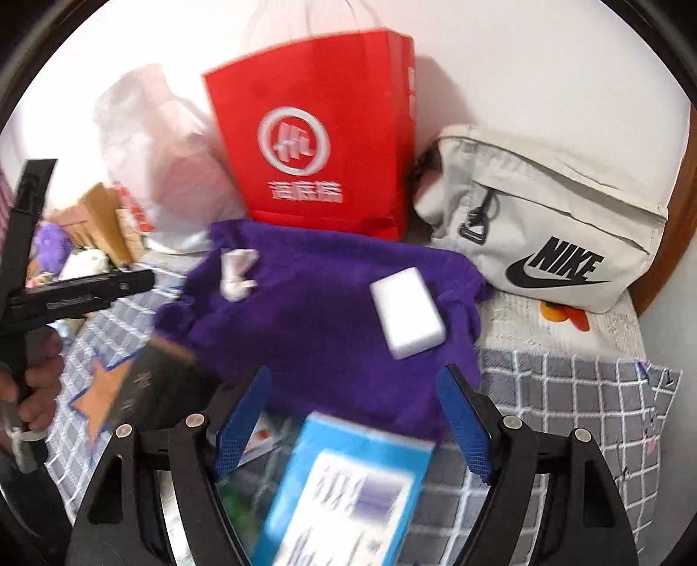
**how far is it point (392, 119) to point (204, 398)
(Unit: cm) Reply in plain English.**
In the real scene, point (392, 119) and point (204, 398) are separated by 32.9 cm, point to point.

**How far back from the lens is point (392, 119) in cm? Reply in plain English.**
Point (392, 119) sits 21.2 cm from the camera.

**Which one's further back, point (224, 459) or point (481, 330)? Reply in plain English.**
Between point (224, 459) and point (481, 330), the more distant from the lens is point (481, 330).

